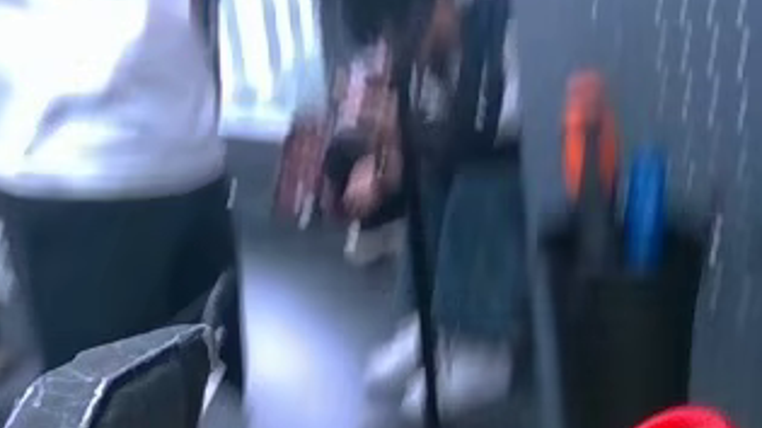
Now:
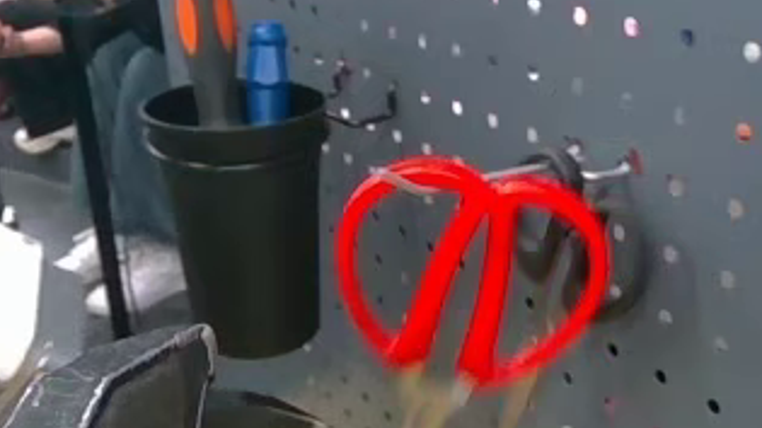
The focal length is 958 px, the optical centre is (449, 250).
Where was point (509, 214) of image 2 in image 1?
out of view
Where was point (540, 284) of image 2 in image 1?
out of view
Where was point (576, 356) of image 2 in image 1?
out of view
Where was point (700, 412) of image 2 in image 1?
out of view
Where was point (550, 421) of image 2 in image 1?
out of view
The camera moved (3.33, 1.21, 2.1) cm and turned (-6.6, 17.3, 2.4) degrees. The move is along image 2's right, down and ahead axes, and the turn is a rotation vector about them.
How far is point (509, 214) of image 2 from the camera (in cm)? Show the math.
In image 1: out of view, so can't triangulate
Depth ≈ 30.0 cm
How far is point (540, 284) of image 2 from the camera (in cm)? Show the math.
In image 1: out of view, so can't triangulate
Depth ≈ 36.2 cm
